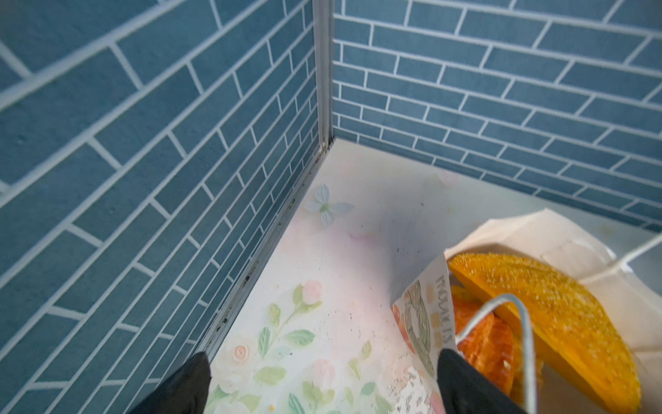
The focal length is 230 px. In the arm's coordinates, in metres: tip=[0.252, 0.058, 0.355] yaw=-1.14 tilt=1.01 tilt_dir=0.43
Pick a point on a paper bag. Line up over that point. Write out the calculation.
Paper bag: pixel (541, 236)
Spot straight below the gripper: (320, 373)
Offset right in the image ≈ 0.217 m
Offset up in the image ≈ 0.101 m
Image right, in the arm's axes = (cos(yaw), sin(yaw)) = (cos(-1.14), sin(-1.14)) = (0.418, -0.909)
Image up, in the arm's axes = (-sin(yaw), cos(yaw)) = (0.909, 0.418)
Move = offset right × image right + offset up × image up = 0.217 × (0.418, -0.909) + 0.101 × (0.909, 0.418) = (0.183, -0.155) m
Target = tip + move = (0.252, 0.058) + (0.183, -0.155) = (0.435, -0.097) m
Distance to move = √(0.183² + (-0.155)²) = 0.240 m
Lined up before moving (within 0.02 m)? 0.240 ≥ 0.02, so no
